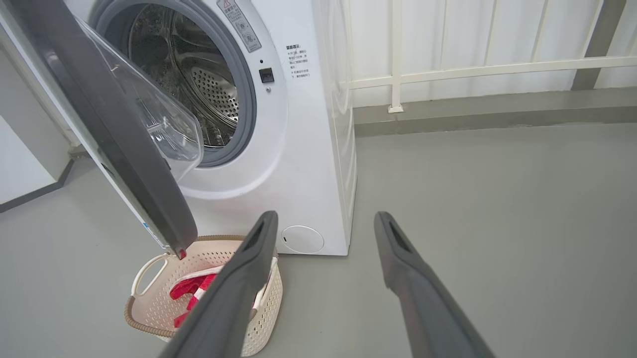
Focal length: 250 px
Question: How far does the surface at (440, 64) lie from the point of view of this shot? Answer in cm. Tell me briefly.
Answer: Roughly 114.7cm.

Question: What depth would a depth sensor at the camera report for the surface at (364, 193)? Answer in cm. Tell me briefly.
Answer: Roughly 88.5cm.

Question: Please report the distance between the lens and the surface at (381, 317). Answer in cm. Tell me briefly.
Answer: The depth is 52.0cm.

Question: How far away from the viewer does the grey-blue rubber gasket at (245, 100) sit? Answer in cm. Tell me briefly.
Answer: I'd say 44.5cm.

